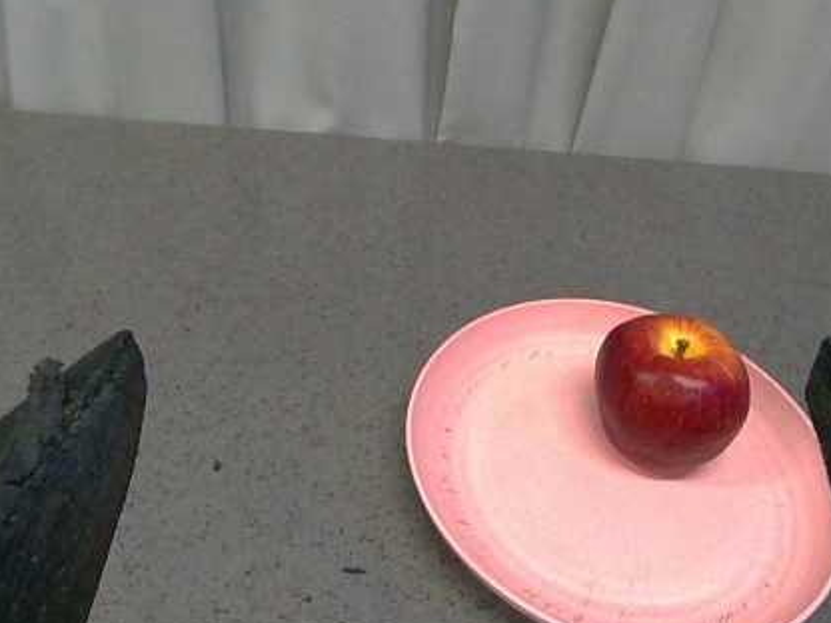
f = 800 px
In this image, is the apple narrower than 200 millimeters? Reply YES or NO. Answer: YES
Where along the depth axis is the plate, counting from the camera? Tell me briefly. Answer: Roughly 387 millimeters from the viewpoint.
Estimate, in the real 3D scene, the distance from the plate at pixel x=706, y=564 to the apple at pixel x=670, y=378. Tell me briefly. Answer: Around 91 millimeters, point to point.
